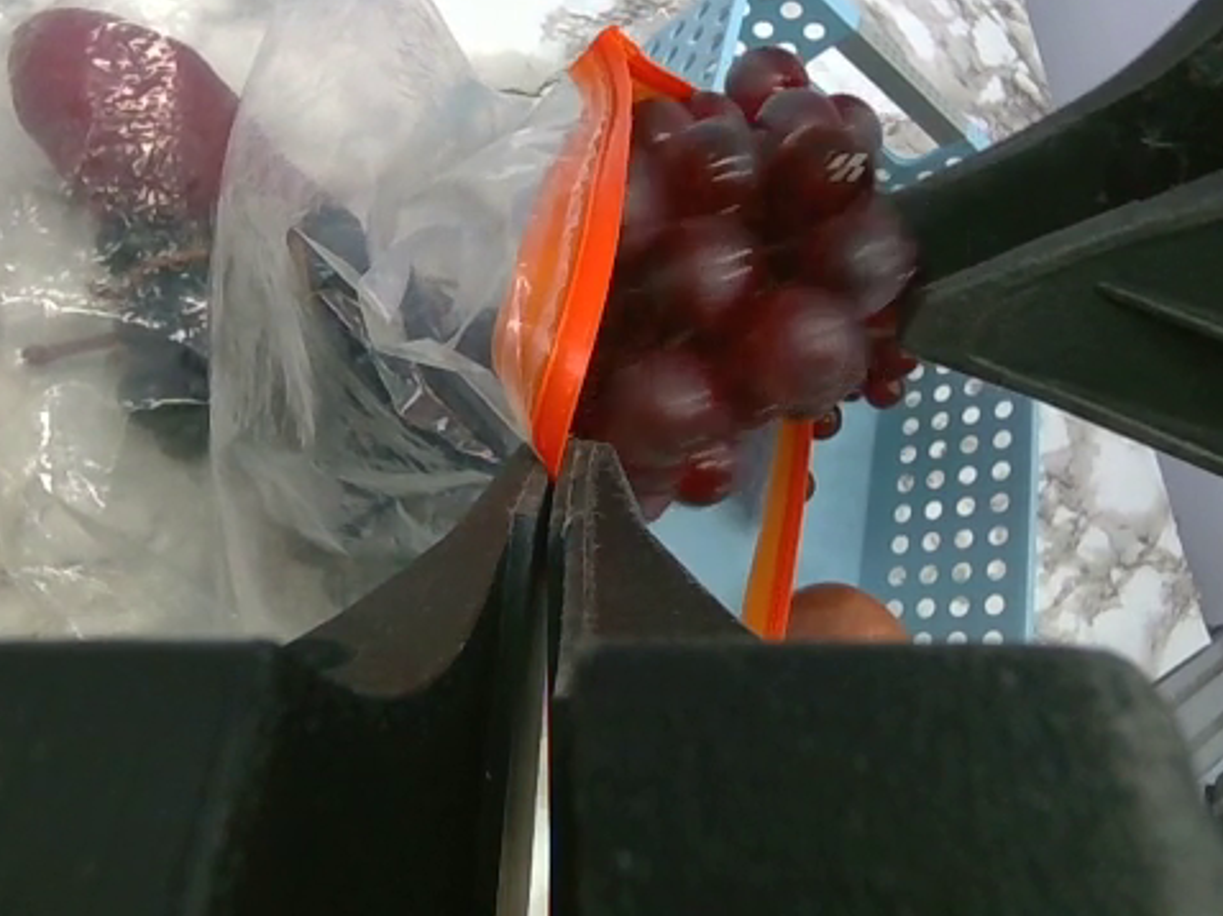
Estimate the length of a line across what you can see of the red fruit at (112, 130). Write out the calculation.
Actual size ≈ 5.0 cm
Edge pixels: (96, 205), (135, 24)
Apparent size = √((135 − 96)² + (205 − 24)²) = 185 px
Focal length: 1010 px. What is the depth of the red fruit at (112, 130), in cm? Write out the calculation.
Distance from the camera = focal length × actual size / apparent size = 1010 × 5.0 / 185 = 27.3 cm
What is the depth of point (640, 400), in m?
0.160
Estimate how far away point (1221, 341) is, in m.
0.181
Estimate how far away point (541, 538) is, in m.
0.110
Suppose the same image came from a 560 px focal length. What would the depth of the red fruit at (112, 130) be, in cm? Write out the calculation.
Distance from the camera = focal length × actual size / apparent size = 560 × 5.0 / 185 = 15.1 cm
